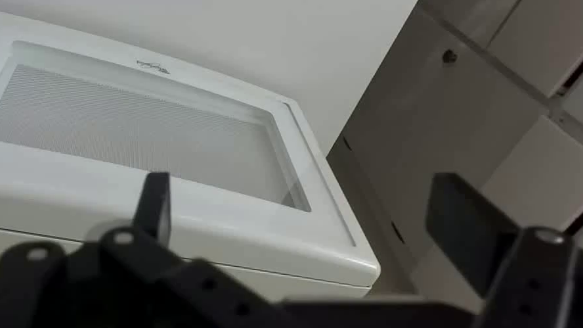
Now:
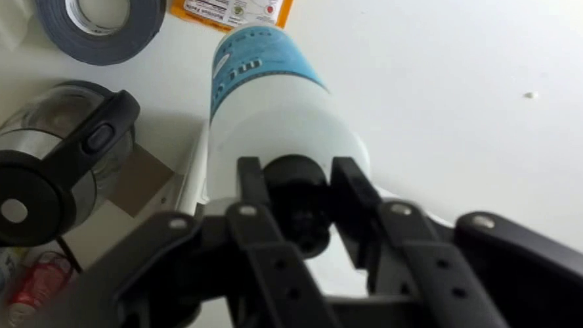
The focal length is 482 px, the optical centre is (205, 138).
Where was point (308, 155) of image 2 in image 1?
moved
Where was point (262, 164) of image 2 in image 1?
moved
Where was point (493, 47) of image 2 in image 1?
out of view
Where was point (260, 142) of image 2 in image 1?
moved
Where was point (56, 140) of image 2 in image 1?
out of view
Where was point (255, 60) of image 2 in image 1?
out of view
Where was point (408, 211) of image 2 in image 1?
on the gripper
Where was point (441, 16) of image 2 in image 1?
out of view
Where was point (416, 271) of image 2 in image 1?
on the gripper
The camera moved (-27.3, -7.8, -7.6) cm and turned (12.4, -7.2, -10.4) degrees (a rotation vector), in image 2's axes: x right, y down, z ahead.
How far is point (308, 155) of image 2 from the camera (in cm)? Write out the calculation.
Match in image 1: it moved, so can't triangulate
Depth ≈ 17.1 cm
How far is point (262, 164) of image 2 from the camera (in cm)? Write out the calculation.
Match in image 1: it moved, so can't triangulate
Depth ≈ 17.2 cm
